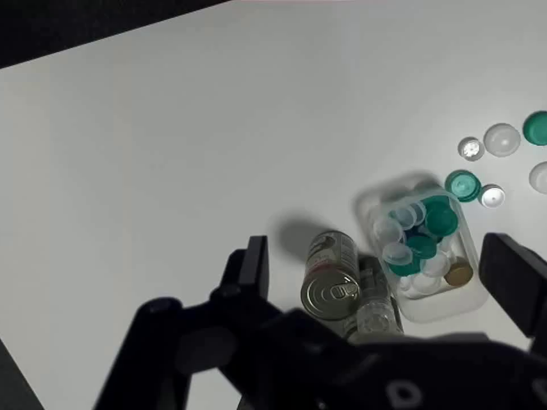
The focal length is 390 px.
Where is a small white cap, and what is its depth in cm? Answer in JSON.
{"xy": [503, 137], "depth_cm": 48.4}
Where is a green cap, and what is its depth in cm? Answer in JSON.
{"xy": [541, 127], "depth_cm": 47.0}
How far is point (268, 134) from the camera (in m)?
0.52
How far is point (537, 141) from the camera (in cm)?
47.8
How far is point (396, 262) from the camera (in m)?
0.54
